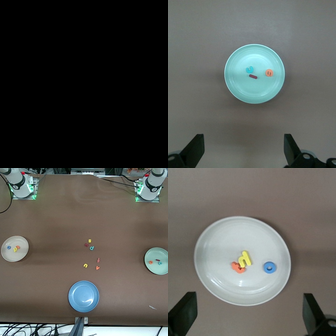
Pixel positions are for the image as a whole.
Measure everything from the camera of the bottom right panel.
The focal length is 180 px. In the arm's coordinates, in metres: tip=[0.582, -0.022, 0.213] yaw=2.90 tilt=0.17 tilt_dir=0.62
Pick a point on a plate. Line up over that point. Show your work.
Plate: pixel (230, 235)
Going straight down, the gripper lands at: (268, 235)
Offset right in the picture ≈ -0.079 m
Offset up in the picture ≈ -0.002 m
Picture right, in the arm's axes = (cos(yaw), sin(yaw)) = (cos(2.90), sin(2.90)) = (-0.971, 0.239)
Picture up, in the arm's axes = (-sin(yaw), cos(yaw)) = (-0.239, -0.971)
Move = offset right × picture right + offset up × picture up = -0.079 × (-0.971, 0.239) + (-0.002) × (-0.239, -0.971) = (0.077, -0.017) m
New position = tip + move = (0.582, -0.022) + (0.077, -0.017) = (0.659, -0.039) m
Distance to move = √(0.077² + (-0.017)²) = 0.079 m
Lined up to begin with (within 0.02 m)? 0.079 ≥ 0.02, so no
